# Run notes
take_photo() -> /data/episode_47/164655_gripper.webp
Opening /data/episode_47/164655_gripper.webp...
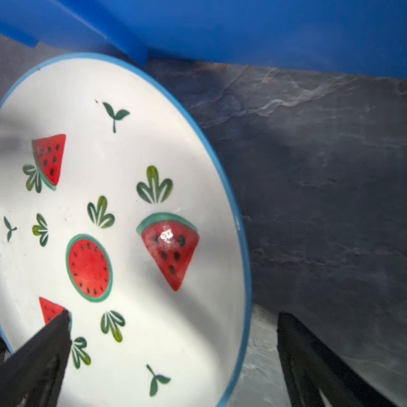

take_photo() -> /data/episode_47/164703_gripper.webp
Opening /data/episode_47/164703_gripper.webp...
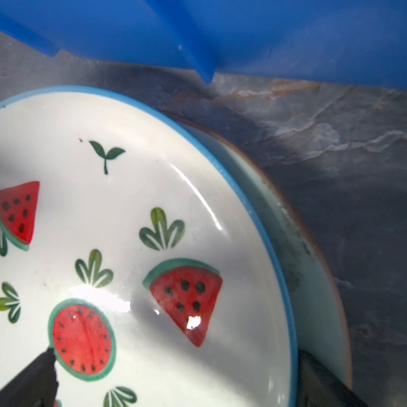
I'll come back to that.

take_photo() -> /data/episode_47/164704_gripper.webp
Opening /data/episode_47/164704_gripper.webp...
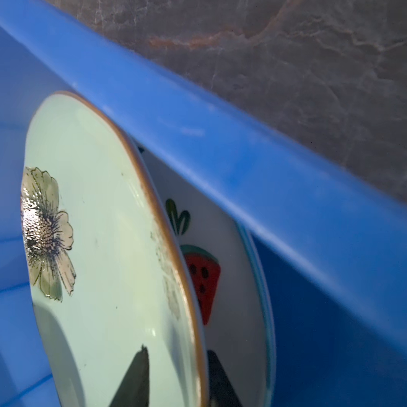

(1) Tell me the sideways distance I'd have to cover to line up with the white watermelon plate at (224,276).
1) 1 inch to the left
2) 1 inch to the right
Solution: 2
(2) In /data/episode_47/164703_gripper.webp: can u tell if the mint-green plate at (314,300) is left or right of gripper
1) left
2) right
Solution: 2
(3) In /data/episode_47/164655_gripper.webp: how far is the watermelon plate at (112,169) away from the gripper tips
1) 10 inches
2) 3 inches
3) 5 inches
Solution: 2
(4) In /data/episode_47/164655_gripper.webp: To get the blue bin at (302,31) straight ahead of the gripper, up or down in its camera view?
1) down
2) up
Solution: 2
